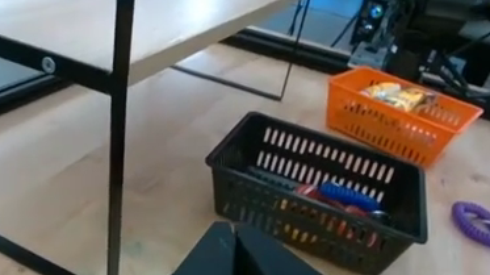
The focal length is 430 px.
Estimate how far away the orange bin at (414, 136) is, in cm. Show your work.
True size: about 14.2 cm
Opposite edges: (328, 91), (453, 137)
Size in the image = sqrt((453 - 328)^2 + (137 - 91)^2) = 133 px
Depth = focal length * true size / size in the image = 430 * 14.2 / 133 = 45.9 cm
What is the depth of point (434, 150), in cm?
46.1
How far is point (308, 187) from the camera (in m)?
0.37
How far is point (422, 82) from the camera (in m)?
0.70
